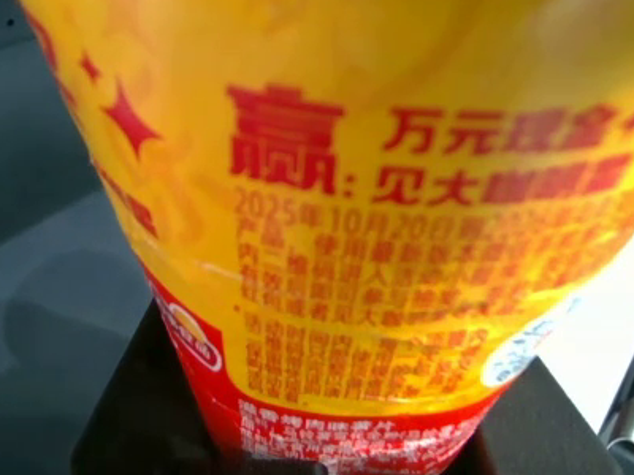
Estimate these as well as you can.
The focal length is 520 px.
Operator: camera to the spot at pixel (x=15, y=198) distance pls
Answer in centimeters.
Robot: 28.5
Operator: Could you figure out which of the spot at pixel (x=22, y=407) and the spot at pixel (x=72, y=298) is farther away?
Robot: spot at pixel (x=72, y=298)
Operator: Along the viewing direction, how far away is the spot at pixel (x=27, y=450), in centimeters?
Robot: 21.0
